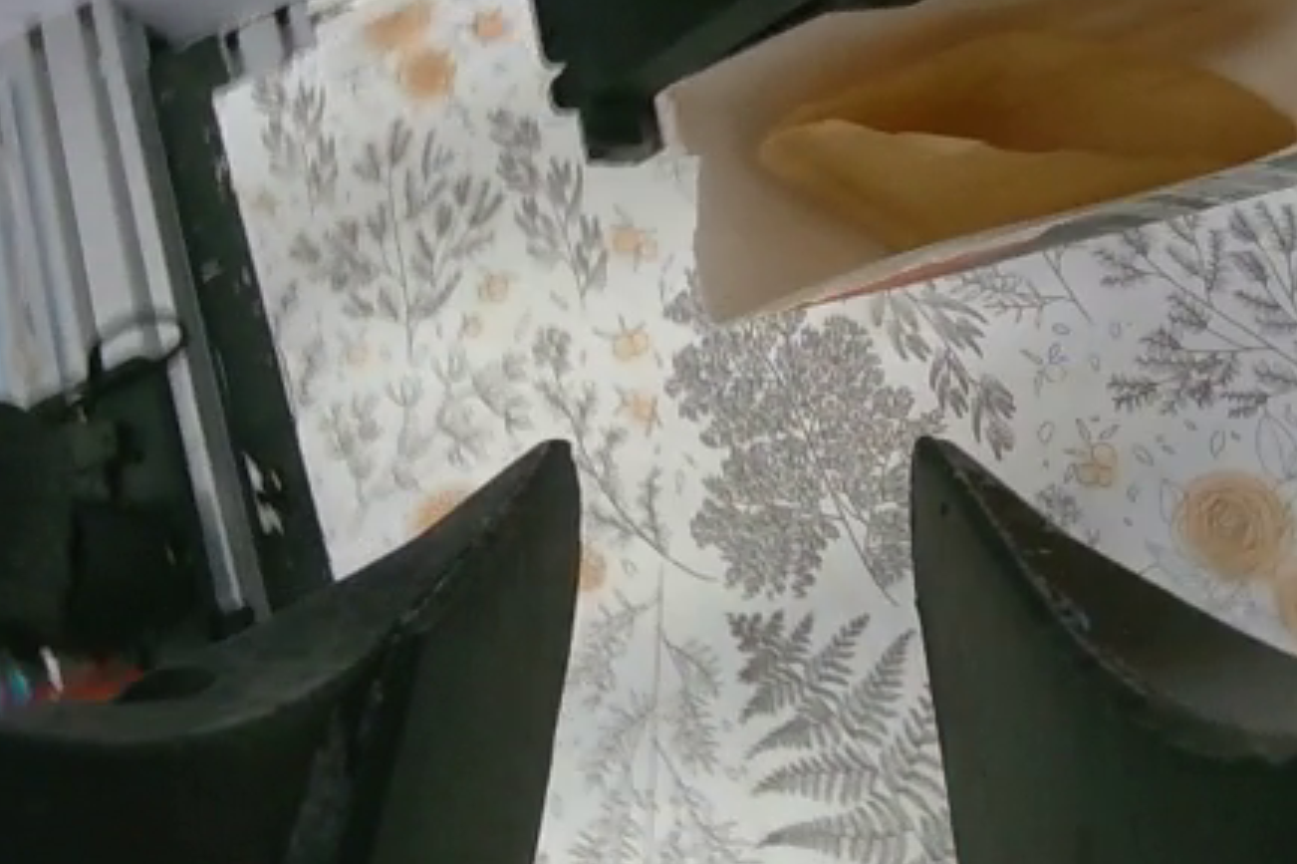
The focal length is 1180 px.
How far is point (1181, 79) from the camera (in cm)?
23.8
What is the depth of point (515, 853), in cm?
10.8
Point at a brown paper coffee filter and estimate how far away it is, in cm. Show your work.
Location: (996, 133)
Edge pixels: (788, 183), (1217, 75)
Size in pixels = √((1217 − 788)² + (183 − 75)²) = 442 px
Actual size ≈ 9.9 cm
Distance = focal length × actual size ÷ size in pixels = 1180 × 9.9 ÷ 442 = 26.4 cm
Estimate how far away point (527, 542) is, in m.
0.113
